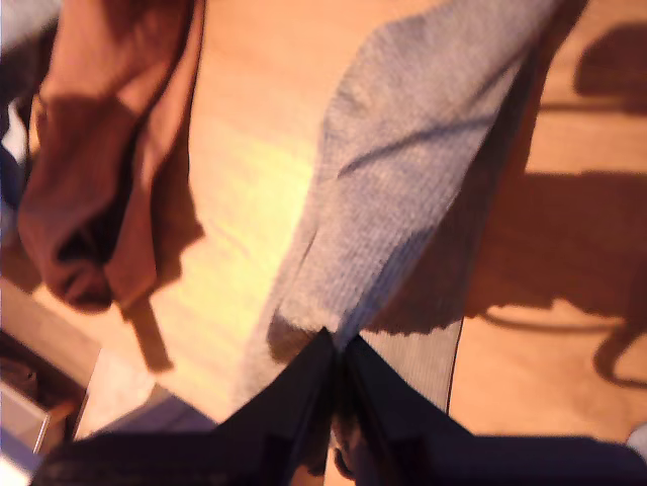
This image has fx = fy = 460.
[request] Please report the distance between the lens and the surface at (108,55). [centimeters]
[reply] 23.3 centimeters
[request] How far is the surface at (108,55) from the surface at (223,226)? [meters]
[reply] 0.107 meters
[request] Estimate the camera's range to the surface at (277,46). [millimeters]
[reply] 252 millimeters
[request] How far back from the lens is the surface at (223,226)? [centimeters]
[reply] 27.8 centimeters
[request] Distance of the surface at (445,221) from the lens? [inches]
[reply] 9.4 inches
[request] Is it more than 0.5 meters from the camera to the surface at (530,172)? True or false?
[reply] false
